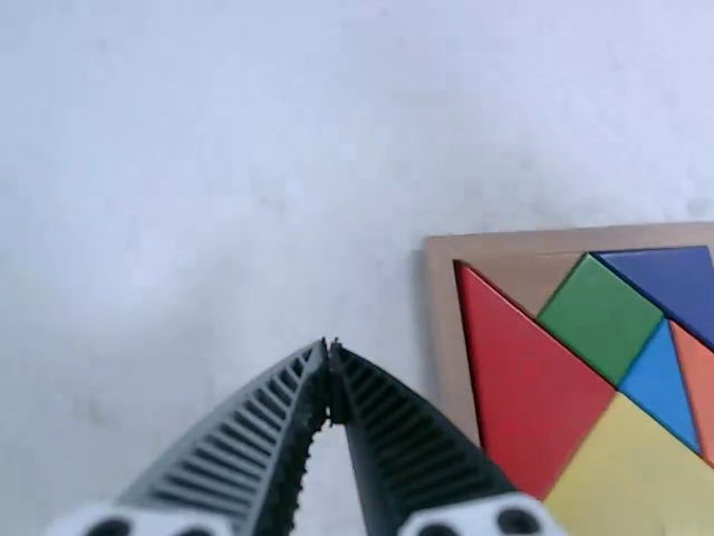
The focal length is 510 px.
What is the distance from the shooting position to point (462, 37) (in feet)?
0.649

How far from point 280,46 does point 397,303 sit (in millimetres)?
106

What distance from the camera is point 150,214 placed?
0.175m

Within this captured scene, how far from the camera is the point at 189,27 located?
193 millimetres

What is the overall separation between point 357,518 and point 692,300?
0.136 meters

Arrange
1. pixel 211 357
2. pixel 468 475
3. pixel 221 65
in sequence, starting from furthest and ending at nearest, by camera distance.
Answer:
pixel 221 65 > pixel 211 357 > pixel 468 475

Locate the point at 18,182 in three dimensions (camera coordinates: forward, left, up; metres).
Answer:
(0.177, 0.114, 0.028)

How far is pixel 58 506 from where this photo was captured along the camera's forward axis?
155mm

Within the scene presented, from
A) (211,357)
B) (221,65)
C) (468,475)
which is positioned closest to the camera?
(468,475)

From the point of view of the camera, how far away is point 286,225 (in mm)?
177

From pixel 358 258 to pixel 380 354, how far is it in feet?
0.110

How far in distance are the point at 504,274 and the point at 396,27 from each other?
0.104 metres

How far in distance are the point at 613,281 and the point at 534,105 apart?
2.82 inches

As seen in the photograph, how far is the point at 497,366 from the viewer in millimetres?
169

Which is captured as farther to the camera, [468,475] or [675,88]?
[675,88]

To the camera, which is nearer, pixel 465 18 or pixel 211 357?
pixel 211 357

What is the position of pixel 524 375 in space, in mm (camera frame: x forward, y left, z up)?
(169, -59, -38)

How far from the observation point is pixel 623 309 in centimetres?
17.4

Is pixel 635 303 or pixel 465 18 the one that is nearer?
pixel 635 303

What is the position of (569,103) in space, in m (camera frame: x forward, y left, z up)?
(0.193, -0.085, 0.060)

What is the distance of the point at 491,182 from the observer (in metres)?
0.186

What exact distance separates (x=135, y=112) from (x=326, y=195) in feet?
0.247

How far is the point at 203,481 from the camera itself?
82 millimetres
